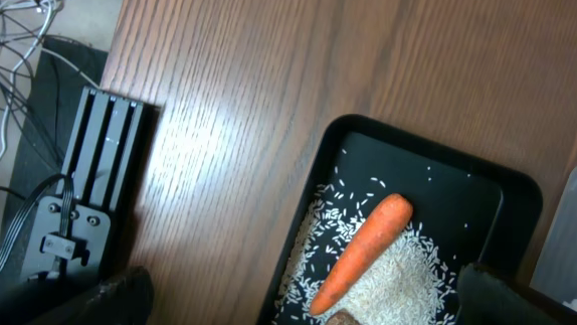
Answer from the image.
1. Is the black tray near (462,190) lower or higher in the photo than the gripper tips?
In the photo, the black tray near (462,190) appears higher than the gripper tips.
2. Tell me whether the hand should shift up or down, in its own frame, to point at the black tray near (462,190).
Go down.
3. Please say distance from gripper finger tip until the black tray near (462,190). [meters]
My estimate: 0.250 m.
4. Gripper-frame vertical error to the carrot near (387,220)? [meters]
Move 0.092 m down.
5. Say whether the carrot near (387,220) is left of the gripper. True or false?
False.
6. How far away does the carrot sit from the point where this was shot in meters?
About 0.278 m from the camera.
